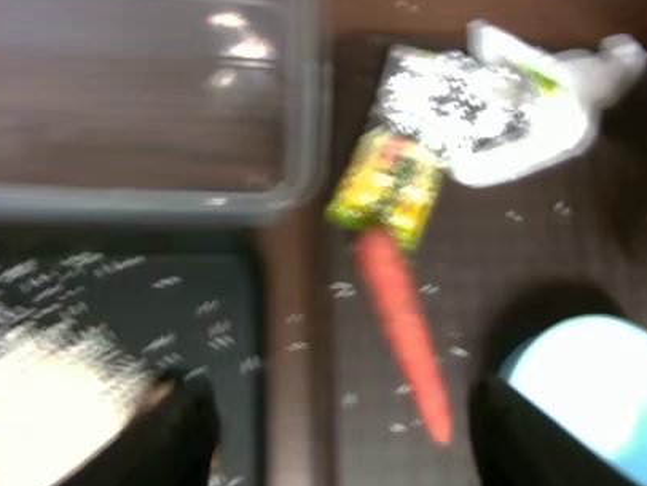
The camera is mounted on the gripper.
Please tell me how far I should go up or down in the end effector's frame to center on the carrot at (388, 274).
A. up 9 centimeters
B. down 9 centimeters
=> B.
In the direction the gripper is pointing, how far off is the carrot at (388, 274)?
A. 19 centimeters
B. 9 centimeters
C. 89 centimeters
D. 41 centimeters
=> A.
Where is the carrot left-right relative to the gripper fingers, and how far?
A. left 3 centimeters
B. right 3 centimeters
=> B.
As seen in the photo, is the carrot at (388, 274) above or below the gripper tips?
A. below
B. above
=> B.
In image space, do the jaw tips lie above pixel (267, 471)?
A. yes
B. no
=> A.
